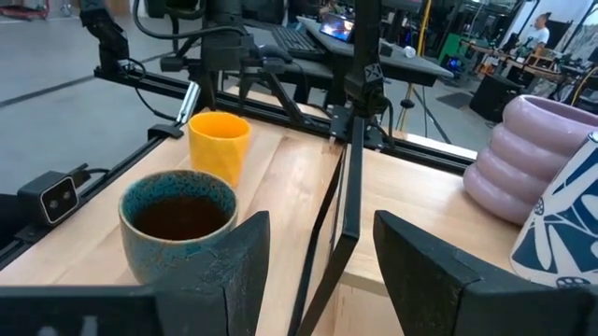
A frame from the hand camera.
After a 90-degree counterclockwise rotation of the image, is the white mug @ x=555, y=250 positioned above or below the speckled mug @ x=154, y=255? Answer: Above.
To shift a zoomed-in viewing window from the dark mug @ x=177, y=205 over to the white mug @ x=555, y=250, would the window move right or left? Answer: Right.
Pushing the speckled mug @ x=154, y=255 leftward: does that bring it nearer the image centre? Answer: No.
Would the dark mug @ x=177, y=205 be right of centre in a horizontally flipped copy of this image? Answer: Yes.
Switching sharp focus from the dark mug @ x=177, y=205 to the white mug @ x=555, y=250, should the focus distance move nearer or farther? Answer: Nearer.
